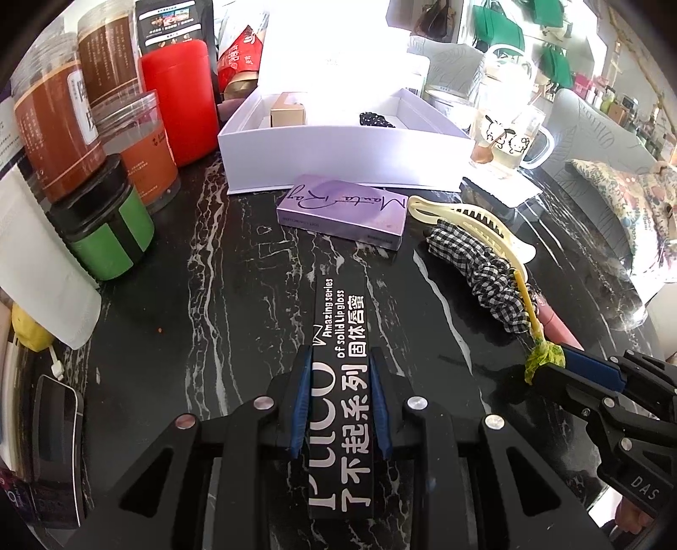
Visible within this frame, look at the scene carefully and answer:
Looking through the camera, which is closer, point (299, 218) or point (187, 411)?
point (187, 411)

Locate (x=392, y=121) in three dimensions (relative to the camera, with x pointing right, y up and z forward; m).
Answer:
(0.083, 0.250, 0.330)

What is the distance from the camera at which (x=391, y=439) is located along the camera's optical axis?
0.066 m

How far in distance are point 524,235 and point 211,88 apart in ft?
1.249

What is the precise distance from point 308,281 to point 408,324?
0.065m

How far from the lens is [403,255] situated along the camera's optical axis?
0.174 metres

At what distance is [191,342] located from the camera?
0.130m

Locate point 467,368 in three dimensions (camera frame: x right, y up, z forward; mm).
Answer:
(73, -46, 128)

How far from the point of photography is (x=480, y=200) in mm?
225

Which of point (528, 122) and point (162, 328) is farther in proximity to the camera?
point (528, 122)

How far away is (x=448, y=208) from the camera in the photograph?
182 mm

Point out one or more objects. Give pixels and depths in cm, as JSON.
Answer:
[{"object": "long black lip-gloss box", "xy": [341, 381], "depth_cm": 10.3}]

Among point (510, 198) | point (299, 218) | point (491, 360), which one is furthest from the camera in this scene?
point (510, 198)

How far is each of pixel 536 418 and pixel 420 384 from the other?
84 mm

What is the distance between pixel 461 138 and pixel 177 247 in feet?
0.827

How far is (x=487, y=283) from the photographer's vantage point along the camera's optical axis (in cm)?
13.8

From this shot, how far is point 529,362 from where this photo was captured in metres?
0.112

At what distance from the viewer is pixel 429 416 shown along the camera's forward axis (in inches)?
2.74
